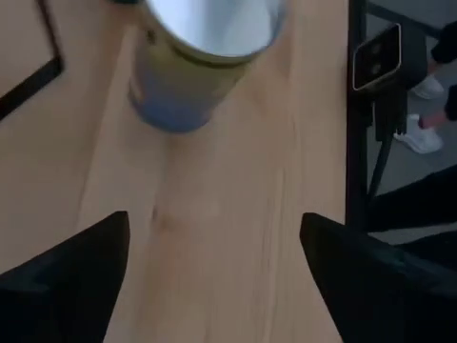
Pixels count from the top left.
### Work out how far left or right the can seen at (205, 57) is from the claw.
0.2 inches to the left

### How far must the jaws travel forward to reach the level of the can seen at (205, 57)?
2.1 inches

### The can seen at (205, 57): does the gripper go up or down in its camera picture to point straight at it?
up

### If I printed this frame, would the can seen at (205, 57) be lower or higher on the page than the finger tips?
higher

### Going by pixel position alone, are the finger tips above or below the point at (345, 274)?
above

